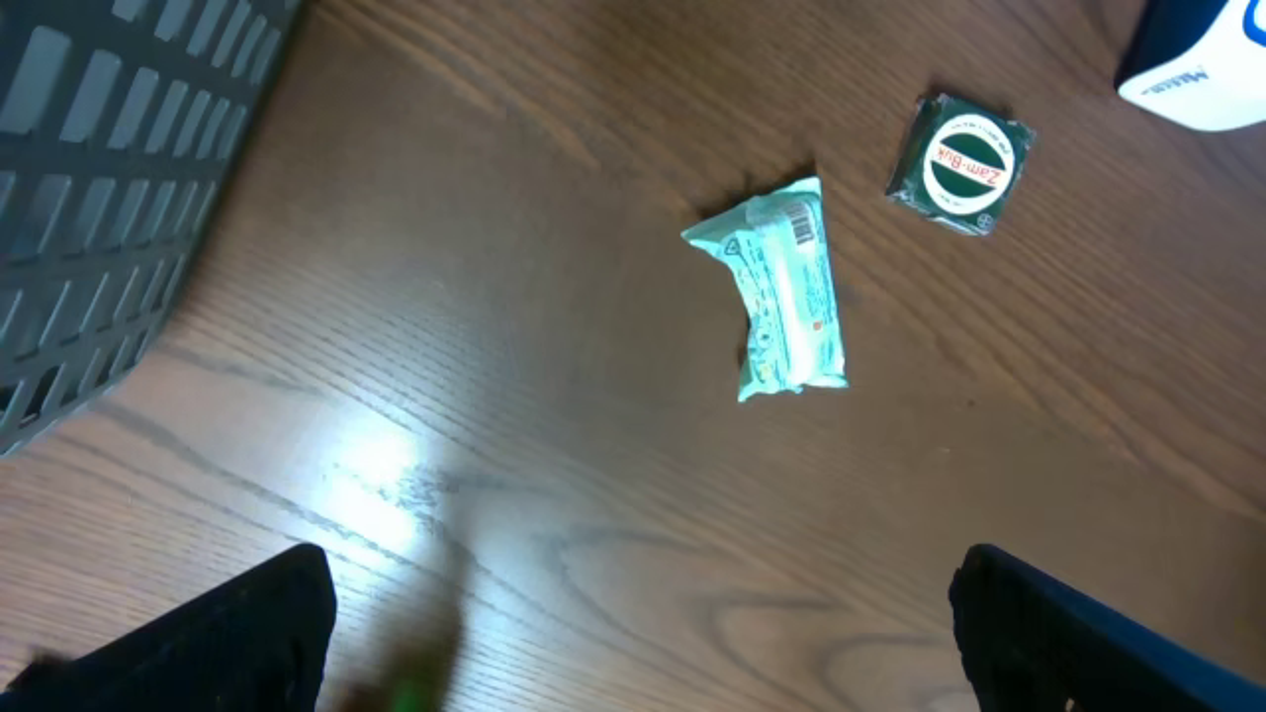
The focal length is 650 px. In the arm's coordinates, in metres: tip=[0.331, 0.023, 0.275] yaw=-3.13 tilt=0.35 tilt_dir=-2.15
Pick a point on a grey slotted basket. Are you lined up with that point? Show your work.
Grey slotted basket: at (133, 76)
Spot straight below the gripper: (538, 333)
Offset right in the picture ≈ -0.131 m
Offset up in the picture ≈ 0.102 m
Picture right, in the arm's axes = (cos(yaw), sin(yaw)) = (cos(-3.13), sin(-3.13)) = (-1.000, -0.012)
Picture up, in the arm's axes = (-sin(yaw), cos(yaw)) = (0.012, -1.000)
Move = offset right · picture right + offset up · picture up = -0.131 · (-1.000, -0.012) + 0.102 · (0.012, -1.000) = (0.132, -0.100) m
New position = tip + move = (0.331, 0.023) + (0.132, -0.100) = (0.463, -0.077) m
Distance to move = √(0.132² + (-0.100)²) = 0.166 m
Lined up (within 0.02 m)? 0.166 ≥ 0.02, so no
